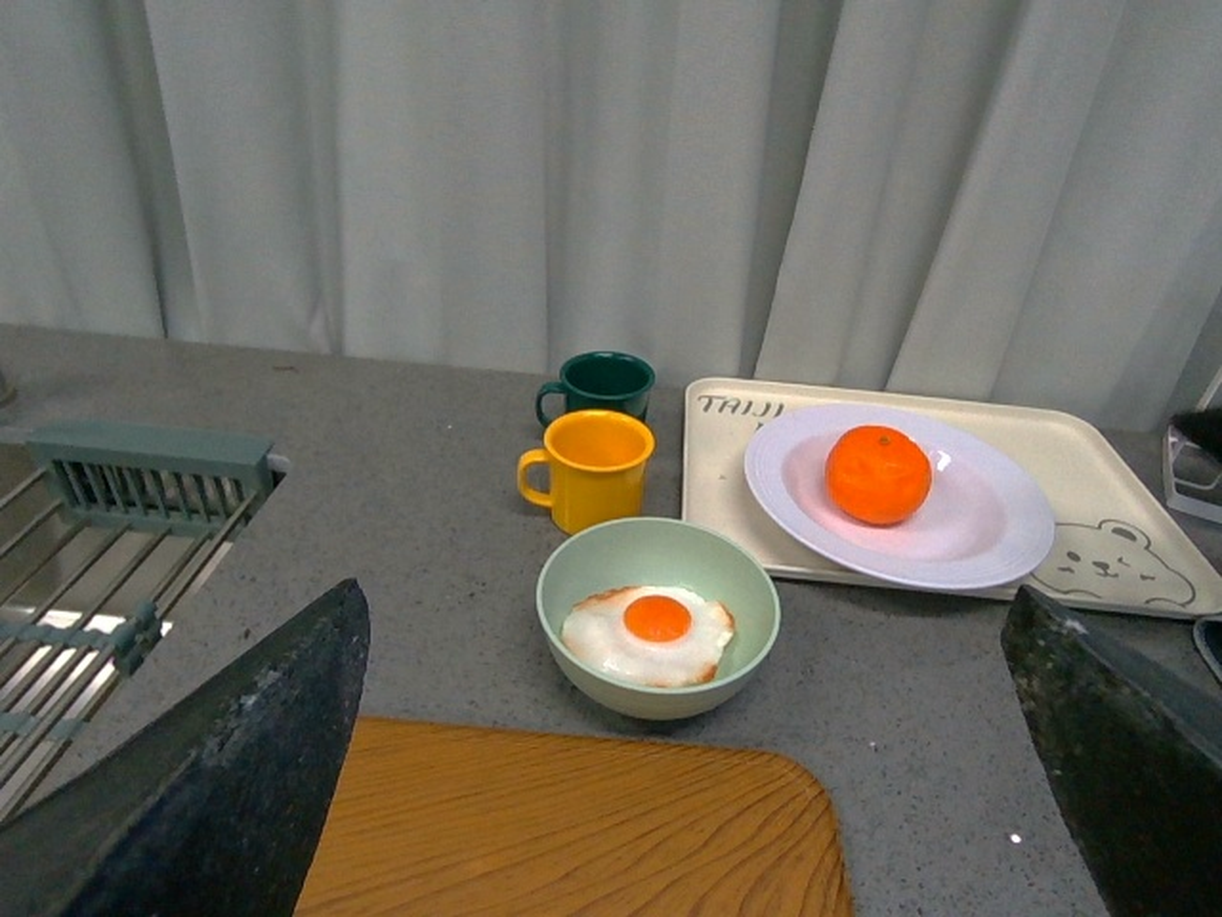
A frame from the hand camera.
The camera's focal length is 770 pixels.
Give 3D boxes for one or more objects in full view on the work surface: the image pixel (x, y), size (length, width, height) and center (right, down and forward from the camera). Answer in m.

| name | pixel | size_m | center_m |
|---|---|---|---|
| green bowl | [627, 551] | [0.133, 0.129, 0.054] | [0.025, 0.099, 0.439] |

